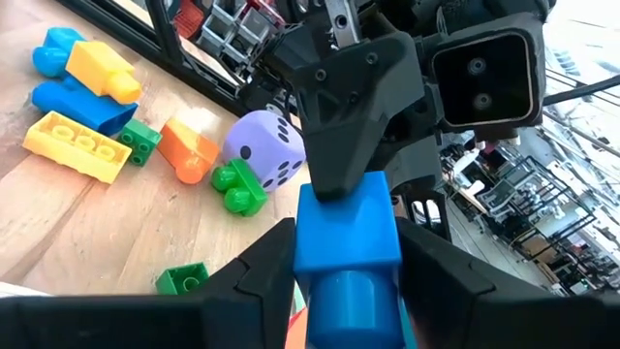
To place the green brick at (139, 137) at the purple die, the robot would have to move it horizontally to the right in the image.
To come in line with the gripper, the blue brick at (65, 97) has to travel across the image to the right.
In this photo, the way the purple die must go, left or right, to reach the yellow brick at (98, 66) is left.
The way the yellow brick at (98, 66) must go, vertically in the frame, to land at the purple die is down.
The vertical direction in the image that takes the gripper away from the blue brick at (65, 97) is down.
